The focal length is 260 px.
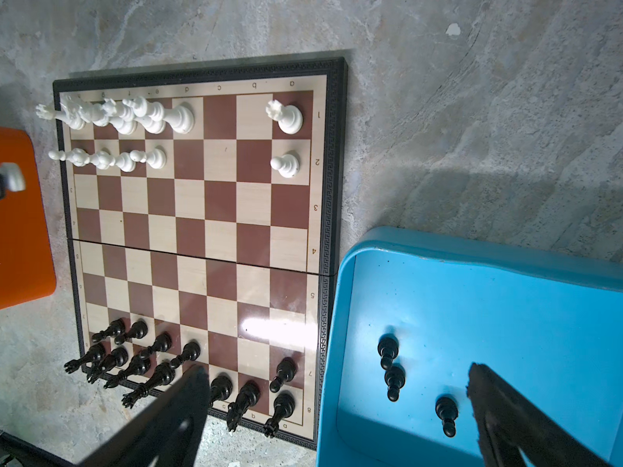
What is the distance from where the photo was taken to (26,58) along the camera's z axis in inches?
12.24

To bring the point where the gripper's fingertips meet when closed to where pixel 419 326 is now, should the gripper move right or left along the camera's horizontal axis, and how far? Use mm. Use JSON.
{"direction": "right", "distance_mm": 72}

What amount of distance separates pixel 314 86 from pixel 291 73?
0.021 meters

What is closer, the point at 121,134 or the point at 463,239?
the point at 463,239

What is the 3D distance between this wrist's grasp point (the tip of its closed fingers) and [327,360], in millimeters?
65

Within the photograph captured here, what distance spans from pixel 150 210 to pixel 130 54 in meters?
0.138

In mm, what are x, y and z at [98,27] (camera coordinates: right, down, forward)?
(-200, -183, 269)

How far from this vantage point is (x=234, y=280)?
9.03 inches

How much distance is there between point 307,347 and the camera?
0.212 m

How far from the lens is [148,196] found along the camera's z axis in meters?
0.252

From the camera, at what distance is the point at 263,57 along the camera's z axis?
211 millimetres

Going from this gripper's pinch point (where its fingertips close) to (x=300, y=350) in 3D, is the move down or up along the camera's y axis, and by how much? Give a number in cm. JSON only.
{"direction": "down", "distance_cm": 3.9}

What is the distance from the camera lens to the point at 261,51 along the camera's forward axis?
211mm

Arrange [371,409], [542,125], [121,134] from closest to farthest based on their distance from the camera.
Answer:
[542,125] → [371,409] → [121,134]

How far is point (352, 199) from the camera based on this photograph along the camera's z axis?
0.199m

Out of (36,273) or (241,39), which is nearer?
(241,39)

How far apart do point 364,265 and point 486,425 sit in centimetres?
12.5

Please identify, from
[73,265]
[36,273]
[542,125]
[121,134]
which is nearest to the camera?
[542,125]

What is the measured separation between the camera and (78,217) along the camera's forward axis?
0.952ft

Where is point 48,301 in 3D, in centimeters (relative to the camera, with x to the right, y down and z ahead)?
(-31.9, 7.8, 35.7)

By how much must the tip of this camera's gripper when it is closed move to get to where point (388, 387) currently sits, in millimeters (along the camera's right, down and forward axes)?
(48, 56, 95)

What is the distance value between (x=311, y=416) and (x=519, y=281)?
18.5 centimetres

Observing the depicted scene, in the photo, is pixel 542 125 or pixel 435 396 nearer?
pixel 542 125

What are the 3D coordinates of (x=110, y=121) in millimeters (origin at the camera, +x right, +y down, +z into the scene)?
(-167, -88, 238)

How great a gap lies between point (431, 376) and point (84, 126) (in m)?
0.369

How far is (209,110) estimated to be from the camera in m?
0.218

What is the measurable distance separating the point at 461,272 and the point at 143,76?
296 millimetres
